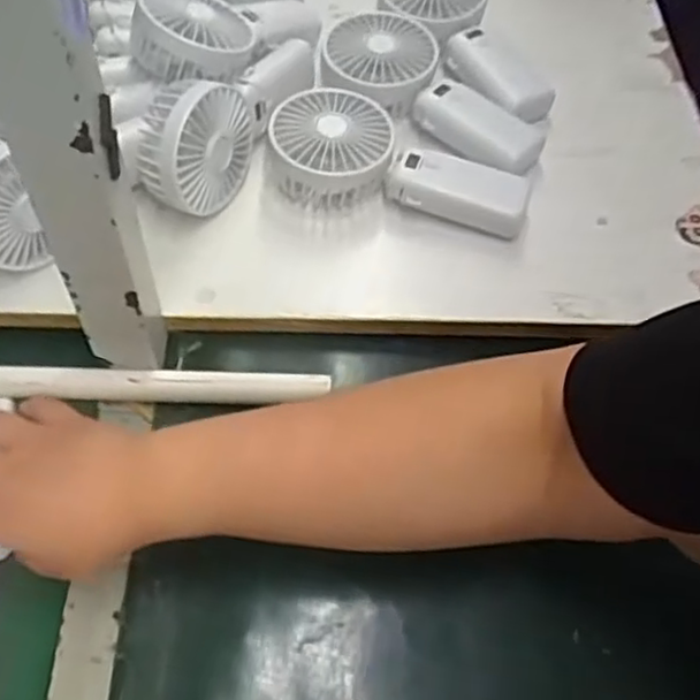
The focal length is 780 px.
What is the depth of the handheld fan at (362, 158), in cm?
55.8
